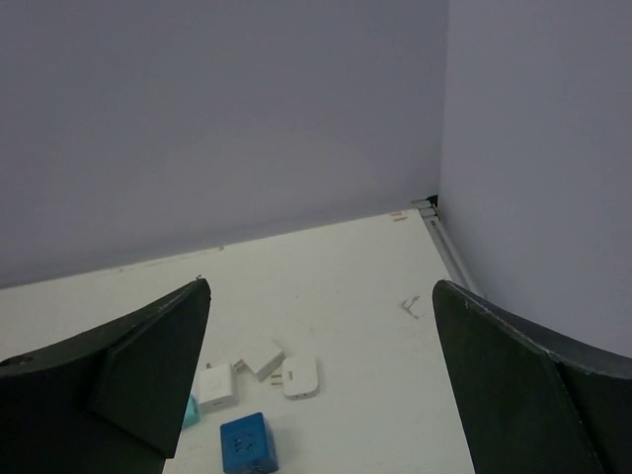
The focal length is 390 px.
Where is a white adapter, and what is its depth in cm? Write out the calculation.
Pixel: (299, 369)
Edges: (298, 355), (301, 397)
Apparent size = sqrt((301 - 298)^2 + (397 - 355)^2) = 42 px
Physical size: about 6.5 cm
Distance = focal length * physical size / apparent size = 390 * 6.5 / 42 = 60.4 cm
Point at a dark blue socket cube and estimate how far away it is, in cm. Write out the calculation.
Pixel: (249, 453)
Edges: (221, 446), (272, 442)
Apparent size = sqrt((272 - 221)^2 + (446 - 442)^2) = 51 px
Physical size: about 6.5 cm
Distance = focal length * physical size / apparent size = 390 * 6.5 / 51 = 49.7 cm
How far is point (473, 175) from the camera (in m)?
0.68
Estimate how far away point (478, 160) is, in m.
0.65
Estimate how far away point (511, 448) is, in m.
0.09
